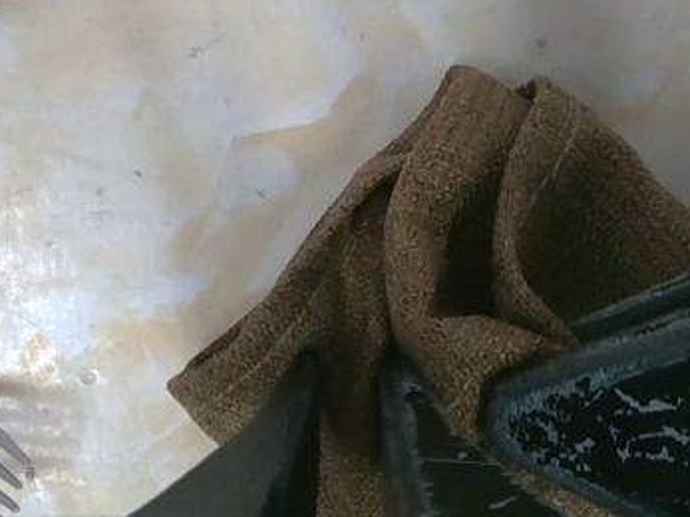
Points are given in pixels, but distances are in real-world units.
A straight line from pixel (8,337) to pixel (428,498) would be 11.1cm long.
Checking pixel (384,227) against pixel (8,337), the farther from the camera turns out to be pixel (8,337).
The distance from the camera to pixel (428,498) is 8.6cm.
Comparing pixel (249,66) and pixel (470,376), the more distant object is pixel (249,66).
